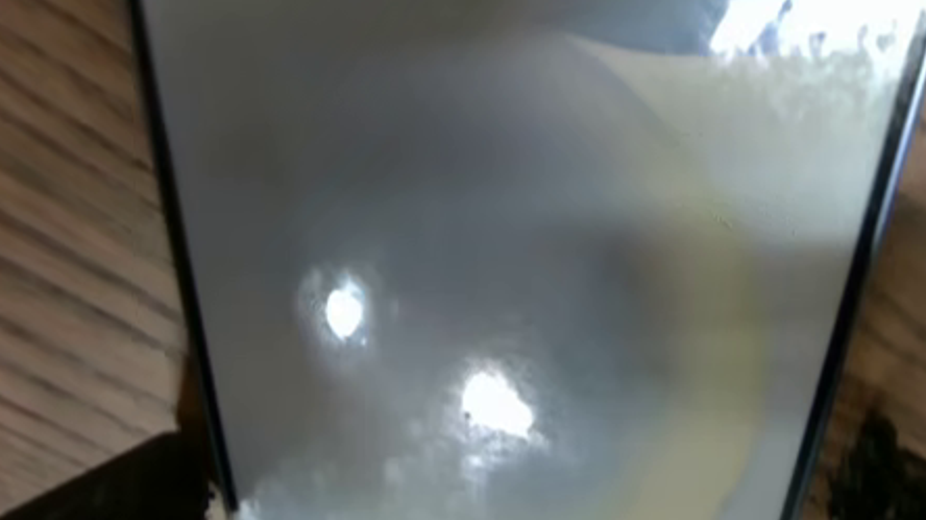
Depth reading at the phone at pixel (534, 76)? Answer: ~72 millimeters
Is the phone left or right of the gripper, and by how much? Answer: right by 1 millimeter
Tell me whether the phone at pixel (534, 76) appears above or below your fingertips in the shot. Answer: above
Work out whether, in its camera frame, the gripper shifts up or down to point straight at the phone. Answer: up
